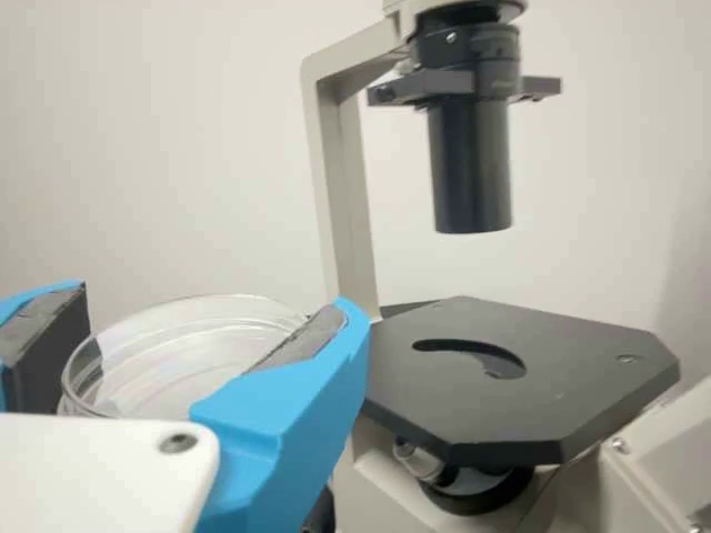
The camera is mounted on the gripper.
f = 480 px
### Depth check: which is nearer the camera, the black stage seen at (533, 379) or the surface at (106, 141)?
The black stage seen at (533, 379).

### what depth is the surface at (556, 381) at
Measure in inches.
Approx. 10.1 inches.

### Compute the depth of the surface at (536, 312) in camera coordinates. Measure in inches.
Approx. 14.4 inches.

